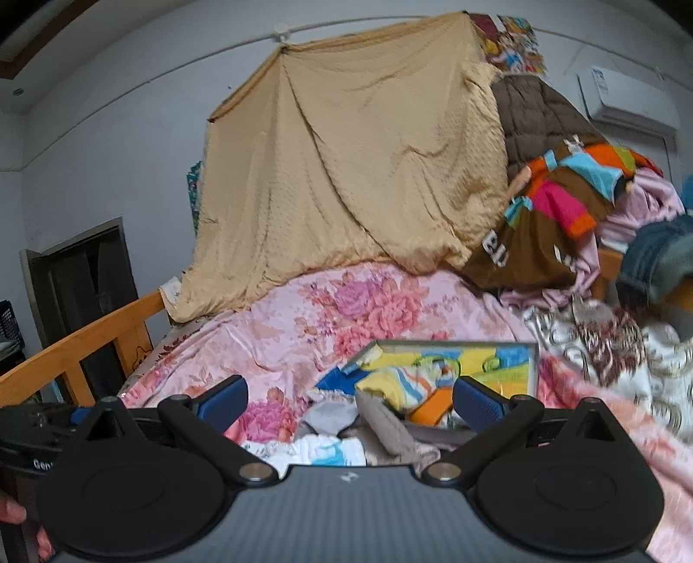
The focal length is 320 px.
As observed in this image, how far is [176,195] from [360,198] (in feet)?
3.114

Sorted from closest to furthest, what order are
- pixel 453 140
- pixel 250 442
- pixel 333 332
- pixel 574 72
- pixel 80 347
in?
pixel 250 442 → pixel 80 347 → pixel 333 332 → pixel 453 140 → pixel 574 72

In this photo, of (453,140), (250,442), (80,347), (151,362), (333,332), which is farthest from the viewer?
(453,140)

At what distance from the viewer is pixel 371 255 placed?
940 mm

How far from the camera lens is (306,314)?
0.839 m

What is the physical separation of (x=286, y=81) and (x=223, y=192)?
562 mm

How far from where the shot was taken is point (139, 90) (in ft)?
3.860

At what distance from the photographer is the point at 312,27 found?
1.100m

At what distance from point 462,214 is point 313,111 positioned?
0.725 metres

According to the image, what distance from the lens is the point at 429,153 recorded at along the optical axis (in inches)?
41.75

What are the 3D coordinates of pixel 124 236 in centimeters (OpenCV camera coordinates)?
(-122.6, -34.8, 140.9)

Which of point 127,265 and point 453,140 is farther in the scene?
point 127,265

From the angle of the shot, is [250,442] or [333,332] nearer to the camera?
[250,442]

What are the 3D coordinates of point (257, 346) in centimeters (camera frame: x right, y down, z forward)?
(-21.7, 10.5, 72.1)

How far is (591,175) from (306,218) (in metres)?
0.859

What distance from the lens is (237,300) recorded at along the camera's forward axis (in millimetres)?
927

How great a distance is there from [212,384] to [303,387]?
0.172 m

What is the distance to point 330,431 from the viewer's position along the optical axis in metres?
0.395

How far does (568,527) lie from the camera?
0.033 meters

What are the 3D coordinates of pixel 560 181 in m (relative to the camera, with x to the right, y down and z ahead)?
(0.486, -0.276, 0.591)

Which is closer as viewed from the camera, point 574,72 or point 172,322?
point 172,322

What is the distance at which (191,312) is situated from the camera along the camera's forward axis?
2.728ft

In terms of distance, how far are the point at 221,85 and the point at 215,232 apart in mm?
757
